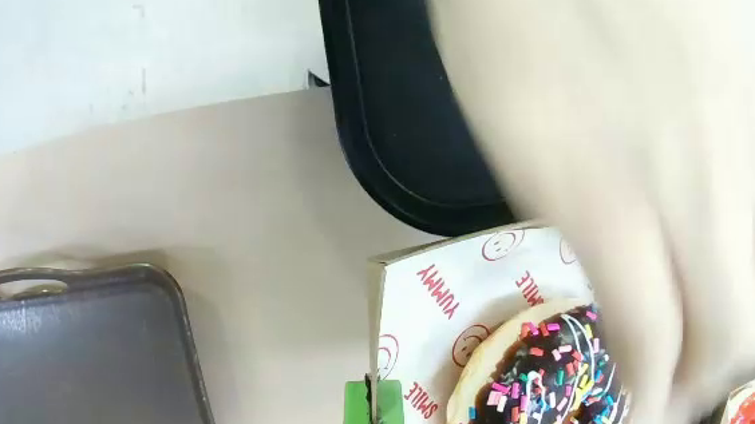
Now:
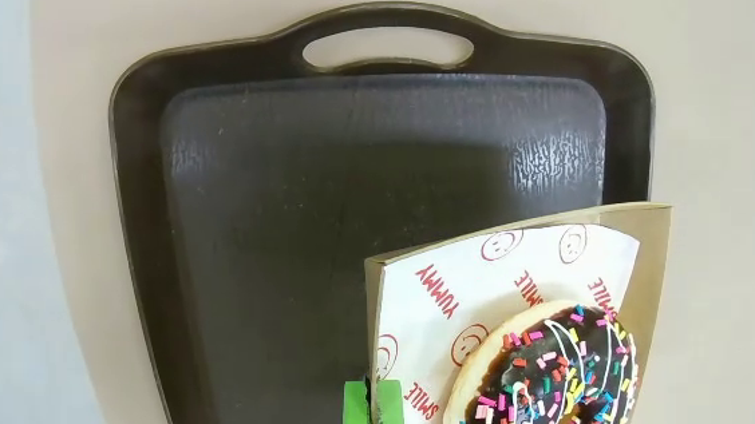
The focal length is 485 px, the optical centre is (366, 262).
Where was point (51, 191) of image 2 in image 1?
out of view
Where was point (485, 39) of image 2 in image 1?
[63, 278]
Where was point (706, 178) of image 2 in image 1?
[286, 334]
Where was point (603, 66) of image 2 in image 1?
[149, 275]
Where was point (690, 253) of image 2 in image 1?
[289, 395]
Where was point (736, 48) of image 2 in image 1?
[304, 212]
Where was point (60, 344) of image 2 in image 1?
out of view
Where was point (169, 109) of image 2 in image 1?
out of view
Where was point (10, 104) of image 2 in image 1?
out of view
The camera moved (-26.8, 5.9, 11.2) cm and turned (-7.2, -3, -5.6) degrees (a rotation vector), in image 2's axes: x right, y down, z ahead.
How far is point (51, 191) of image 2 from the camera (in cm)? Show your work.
Same point in image 1: out of view, so can't triangulate
Depth ≈ 25.3 cm
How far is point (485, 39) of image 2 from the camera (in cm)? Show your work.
Same point in image 1: (63, 278)
Lens distortion: too large to triangulate
Depth ≈ 21.4 cm
